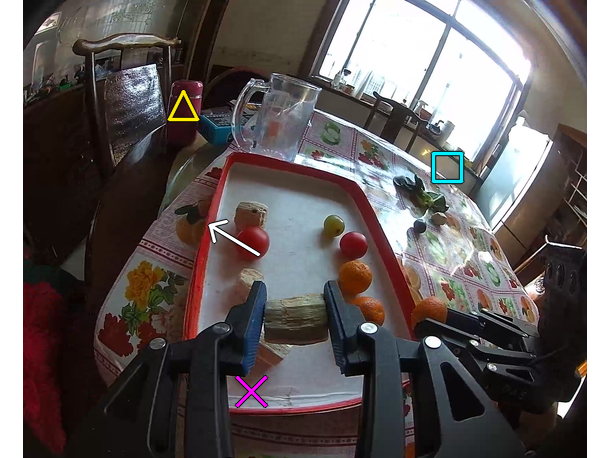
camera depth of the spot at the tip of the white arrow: 19.2 cm
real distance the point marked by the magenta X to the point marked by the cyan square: 203.7 cm
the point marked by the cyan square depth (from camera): 148.1 cm
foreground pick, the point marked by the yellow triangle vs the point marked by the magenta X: the point marked by the magenta X
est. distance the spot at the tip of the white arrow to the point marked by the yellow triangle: 29.6 cm
